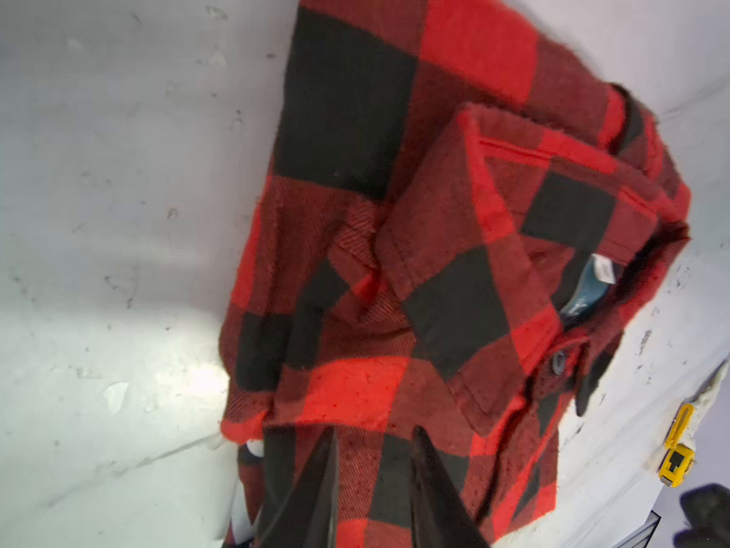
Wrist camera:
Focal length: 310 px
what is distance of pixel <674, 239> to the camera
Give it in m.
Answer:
I'd say 0.149 m.
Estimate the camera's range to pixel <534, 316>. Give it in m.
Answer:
0.111 m or so.
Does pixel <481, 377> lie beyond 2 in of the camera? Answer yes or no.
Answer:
Yes.
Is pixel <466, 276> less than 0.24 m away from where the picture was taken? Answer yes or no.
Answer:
Yes.
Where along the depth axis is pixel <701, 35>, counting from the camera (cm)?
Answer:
Depth: 19.0 cm.
